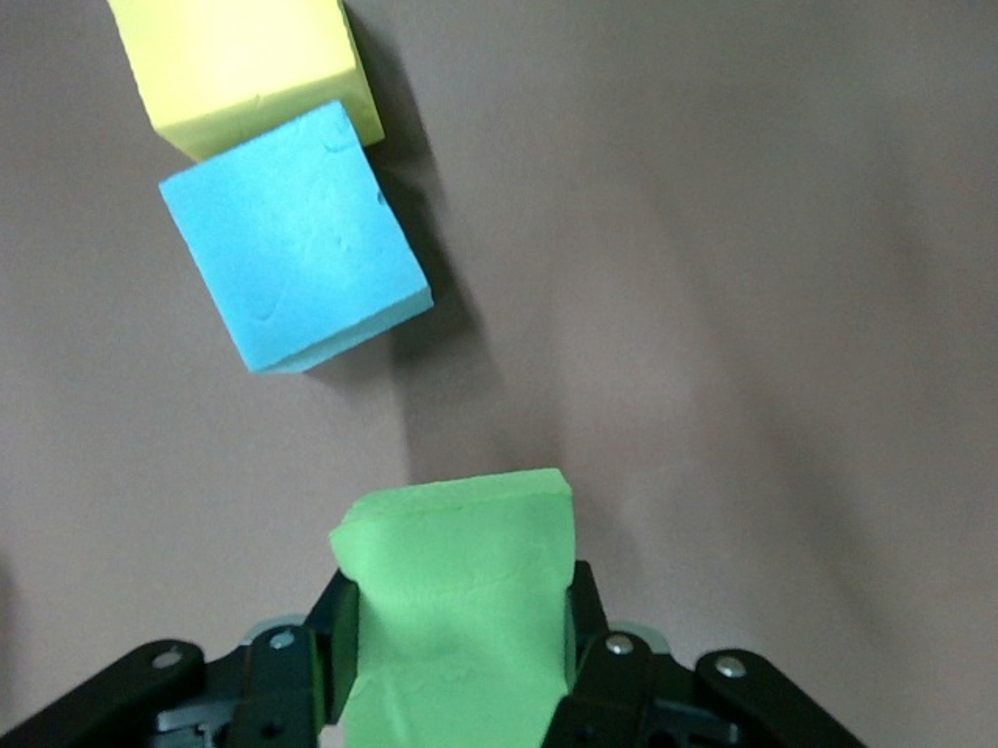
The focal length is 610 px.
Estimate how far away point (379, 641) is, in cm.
13.5
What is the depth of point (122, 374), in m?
0.23
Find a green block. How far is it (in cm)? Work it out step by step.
Pixel: (462, 564)
Edge pixels: (360, 621), (564, 606)
Apparent size = √((564 − 360)² + (621 − 606)²) = 205 px
Physical size ≈ 4.6 cm
Depth = focal length × physical size ÷ apparent size = 610 × 4.6 ÷ 205 = 13.7 cm
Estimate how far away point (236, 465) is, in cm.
23.3
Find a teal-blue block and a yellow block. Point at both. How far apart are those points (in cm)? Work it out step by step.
Teal-blue block: pixel (286, 222), depth ≈ 17.6 cm
Yellow block: pixel (226, 69), depth ≈ 17.3 cm
Difference in the image plane ≈ 4.7 cm
Depth difference = 17.6 − 17.3 = 0.3 cm
Distance = √(difference in the image plane² + depth difference²) = √(4.7² + 0.3²) = 4.7 cm
